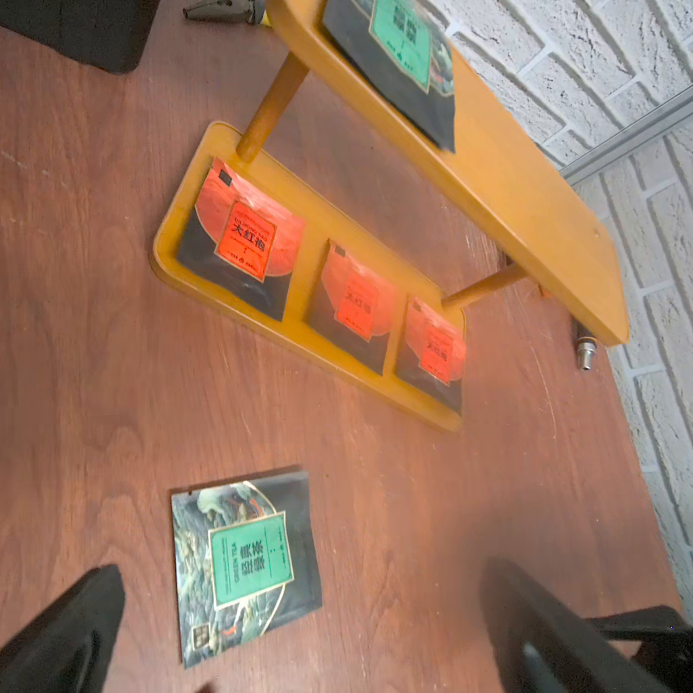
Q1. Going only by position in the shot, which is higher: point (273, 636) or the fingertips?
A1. the fingertips

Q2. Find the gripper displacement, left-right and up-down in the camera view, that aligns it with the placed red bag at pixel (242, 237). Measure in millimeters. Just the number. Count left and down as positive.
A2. 44, -35

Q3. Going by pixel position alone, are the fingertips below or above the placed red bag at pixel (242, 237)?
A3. below

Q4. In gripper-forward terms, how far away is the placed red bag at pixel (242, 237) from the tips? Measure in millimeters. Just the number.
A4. 216

